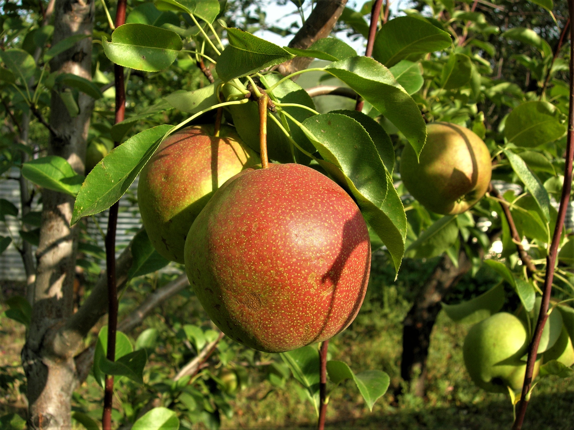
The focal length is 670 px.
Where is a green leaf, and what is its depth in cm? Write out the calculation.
Location: (360, 175)
Edge pixels: (322, 114), (404, 249)
Size in the image = sqrt((404 - 322)^2 + (249 - 114)^2) = 158 px
True size: about 7.4 cm
Distance = focal length * true size / size in the image = 670 * 7.4 / 158 = 31.4 cm
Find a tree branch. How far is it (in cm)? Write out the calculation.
Location: (514, 231)
Edge pixels: (491, 182), (532, 273)
Size in the image = sqrt((532 - 491)^2 + (273 - 182)^2) = 100 px
True size: about 7.9 cm
Distance = focal length * true size / size in the image = 670 * 7.9 / 100 = 52.9 cm
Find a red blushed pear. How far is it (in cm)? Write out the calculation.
Location: (279, 258)
Edge pixels: (272, 166), (286, 350)
Size in the image = sqrt((286 - 272)^2 + (350 - 166)^2) = 185 px
True size: about 8.2 cm
Distance = focal length * true size / size in the image = 670 * 8.2 / 185 = 29.7 cm
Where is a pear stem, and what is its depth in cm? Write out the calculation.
Location: (263, 129)
Edge pixels: (262, 94), (264, 168)
Size in the image = sqrt((264 - 262)^2 + (168 - 94)^2) = 74 px
True size: about 3.5 cm
Distance = focal length * true size / size in the image = 670 * 3.5 / 74 = 31.7 cm
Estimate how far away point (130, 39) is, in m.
0.339
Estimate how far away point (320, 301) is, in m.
0.298
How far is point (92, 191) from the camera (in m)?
0.309
